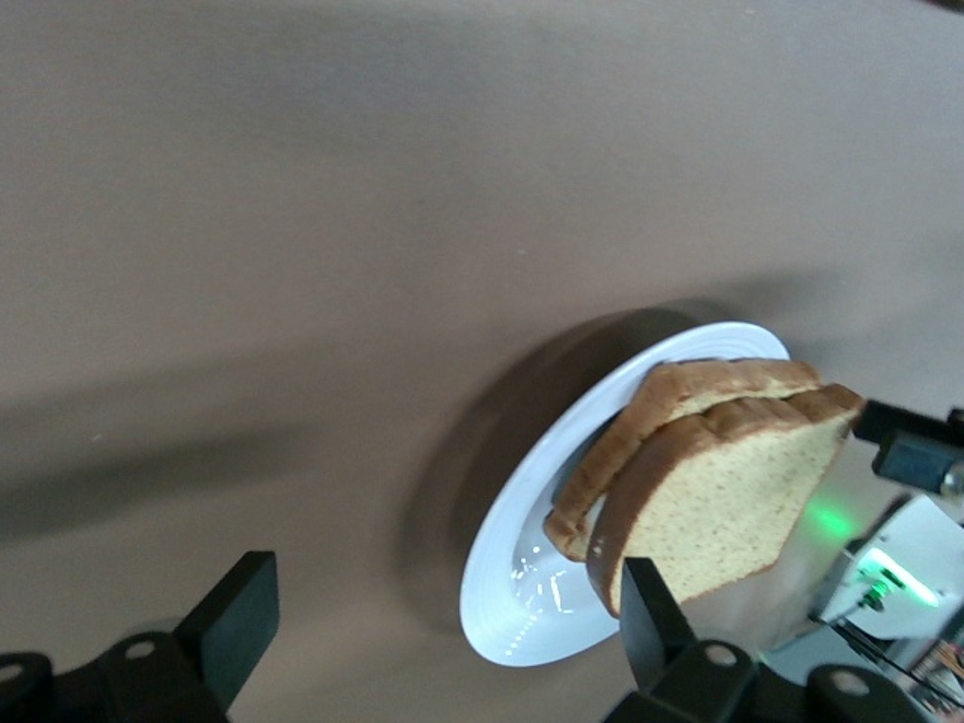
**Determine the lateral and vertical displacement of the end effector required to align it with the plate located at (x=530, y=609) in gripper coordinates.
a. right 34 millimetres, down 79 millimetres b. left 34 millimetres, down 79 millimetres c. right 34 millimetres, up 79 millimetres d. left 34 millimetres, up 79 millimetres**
a

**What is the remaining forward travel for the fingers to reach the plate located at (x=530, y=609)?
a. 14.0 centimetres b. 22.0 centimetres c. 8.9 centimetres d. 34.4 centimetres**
a

